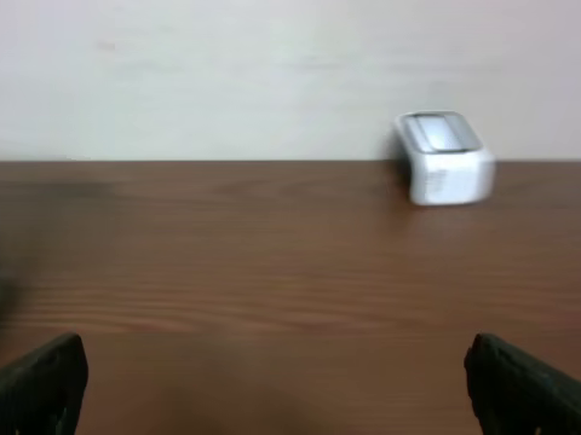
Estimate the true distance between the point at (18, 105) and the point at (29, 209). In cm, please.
18.6 cm
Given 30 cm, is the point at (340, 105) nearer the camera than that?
nope
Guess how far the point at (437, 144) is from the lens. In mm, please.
507 mm
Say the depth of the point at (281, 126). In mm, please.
591 mm
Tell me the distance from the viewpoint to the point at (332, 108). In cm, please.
58.3 cm
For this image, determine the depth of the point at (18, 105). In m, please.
0.548 m
